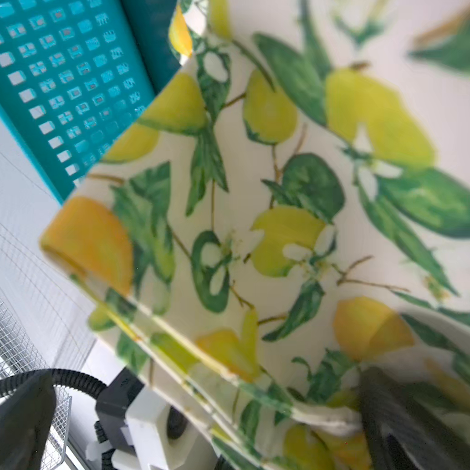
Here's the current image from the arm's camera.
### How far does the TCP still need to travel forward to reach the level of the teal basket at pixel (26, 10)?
6.3in

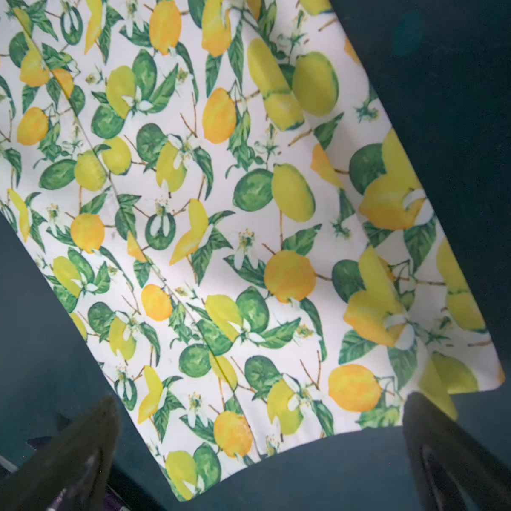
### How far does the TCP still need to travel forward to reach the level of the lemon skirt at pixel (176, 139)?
4.0in

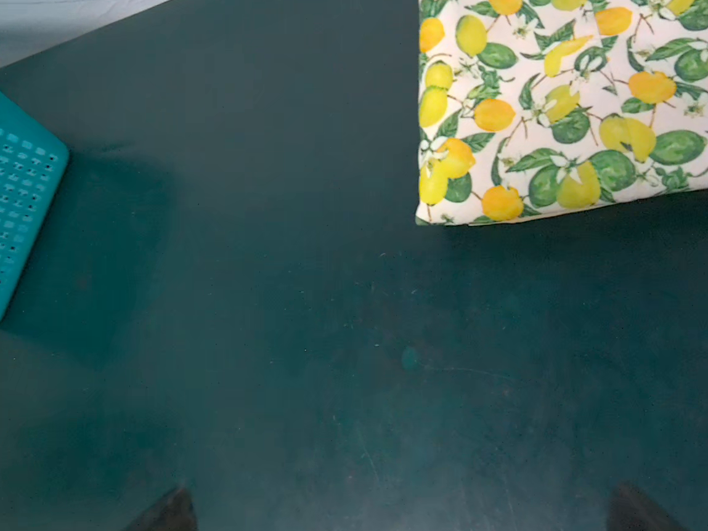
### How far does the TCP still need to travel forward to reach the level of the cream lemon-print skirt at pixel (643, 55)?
7.7in

